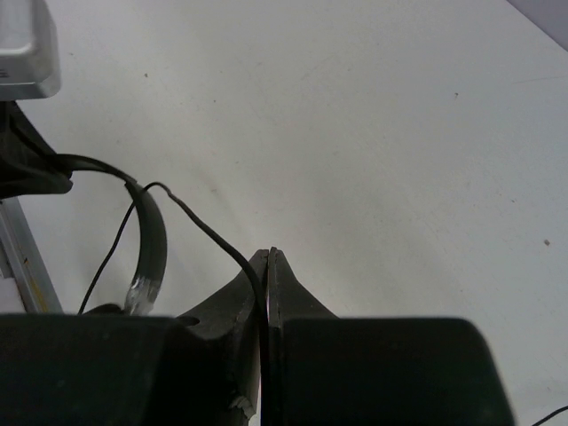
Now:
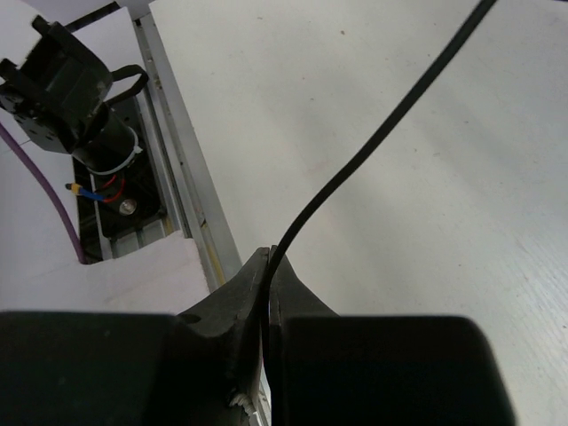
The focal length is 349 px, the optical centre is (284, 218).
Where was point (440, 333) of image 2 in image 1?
on the gripper
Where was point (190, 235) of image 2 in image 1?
[10, 274]
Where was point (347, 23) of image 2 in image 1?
[150, 66]
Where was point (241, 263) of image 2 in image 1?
[59, 293]
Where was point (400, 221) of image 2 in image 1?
[184, 247]
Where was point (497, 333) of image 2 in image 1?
hidden
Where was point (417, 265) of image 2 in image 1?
[194, 281]
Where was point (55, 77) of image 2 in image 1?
moved
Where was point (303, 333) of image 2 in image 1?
on the gripper
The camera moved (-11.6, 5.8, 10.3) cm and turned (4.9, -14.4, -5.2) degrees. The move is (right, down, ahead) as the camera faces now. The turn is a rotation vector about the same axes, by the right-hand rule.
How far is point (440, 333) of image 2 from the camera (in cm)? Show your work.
Match in image 1: it moves with the camera, so can't triangulate
Depth ≈ 3.4 cm
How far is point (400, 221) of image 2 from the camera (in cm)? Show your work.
Match in image 1: (184, 247)
Lens distortion: small
Corrected for the turn = (184, 247) rotated by (-4.9, 14.4, 5.2) degrees = (270, 271)
Shift in x = 270 − 400 = -130 px
Pixels from centre = 270 − 284 = -14 px
Depth = (focal length × move right − pixels from centre × move ahead) ÷ shift = (349 × (-11.6) − (-14) × 10.3) ÷ (-130) = (-4048.4 − (-144.2)) ÷ (-130) = -3904.2 ÷ (-130) = 30.0 cm
